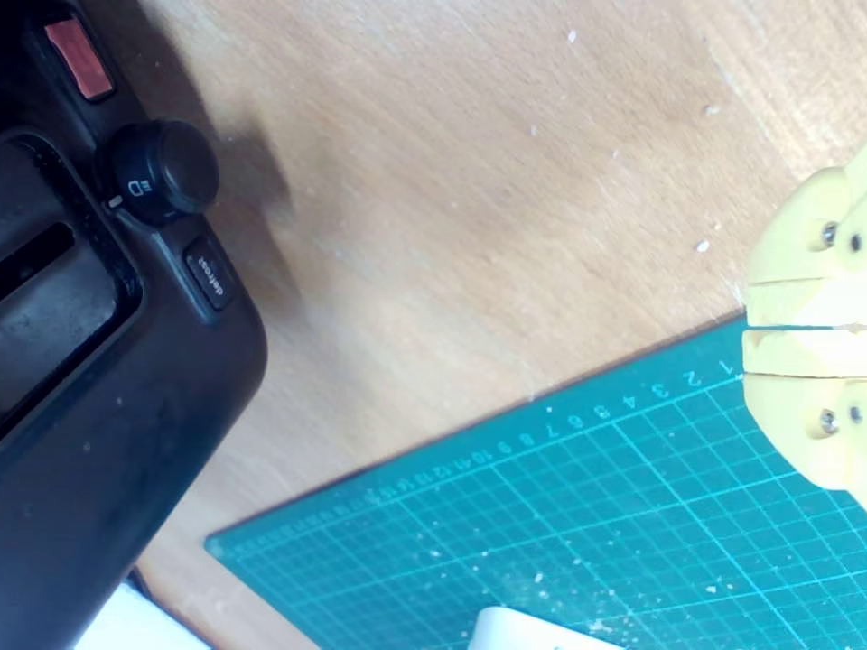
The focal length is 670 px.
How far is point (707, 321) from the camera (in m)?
0.267
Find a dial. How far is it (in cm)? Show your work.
Position in the image: (159, 171)
Edge pixels: (113, 184), (213, 157)
Size in the image = √((213 - 113)² + (184 - 157)²) = 104 px
True size ≈ 3.7 cm
Depth = focal length × true size / size in the image = 670 × 3.7 / 104 = 23.8 cm
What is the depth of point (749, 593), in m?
0.346
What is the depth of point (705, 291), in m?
0.260
